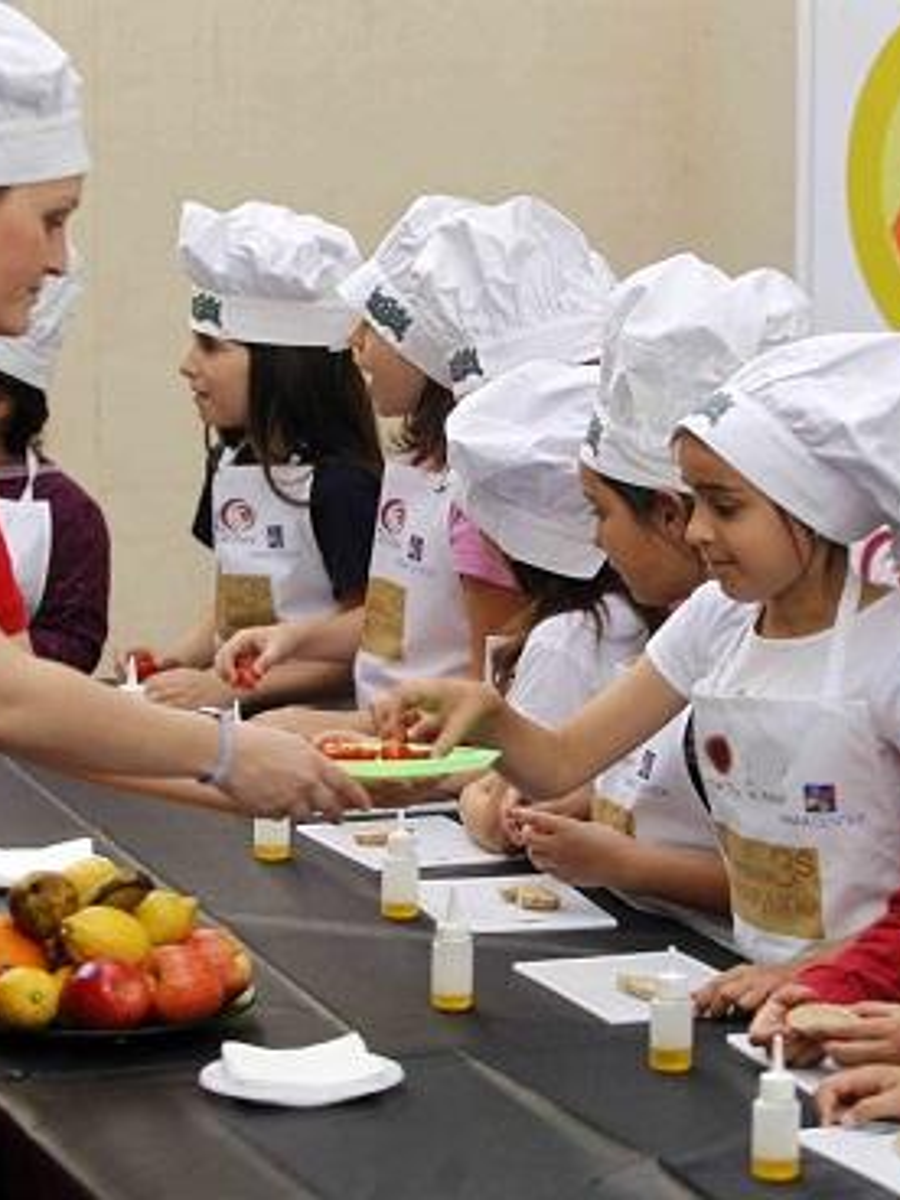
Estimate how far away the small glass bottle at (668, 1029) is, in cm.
270.3
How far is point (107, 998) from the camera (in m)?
2.80
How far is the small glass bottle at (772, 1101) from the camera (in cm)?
238.5
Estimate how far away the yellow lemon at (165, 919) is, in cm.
294.1
